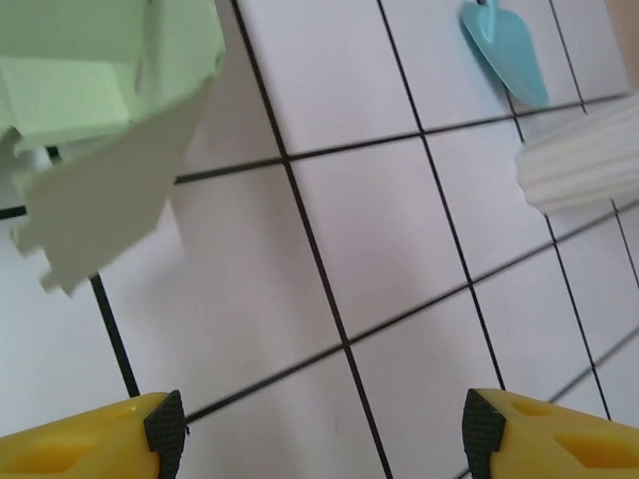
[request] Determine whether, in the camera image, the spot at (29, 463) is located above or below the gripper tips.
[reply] The spot at (29, 463) appears below the gripper tips in the camera image.
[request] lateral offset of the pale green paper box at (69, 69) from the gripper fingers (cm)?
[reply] About 10 cm left.
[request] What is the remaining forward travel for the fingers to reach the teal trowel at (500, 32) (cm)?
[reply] 28 cm ahead.
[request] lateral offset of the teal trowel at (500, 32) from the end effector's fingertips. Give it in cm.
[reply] 13 cm right.
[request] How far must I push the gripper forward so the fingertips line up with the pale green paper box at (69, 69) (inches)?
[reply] 5 in.
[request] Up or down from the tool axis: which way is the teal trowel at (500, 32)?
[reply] You'd move up.
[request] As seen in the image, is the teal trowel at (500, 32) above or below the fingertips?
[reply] The teal trowel at (500, 32) appears above the fingertips in the image.
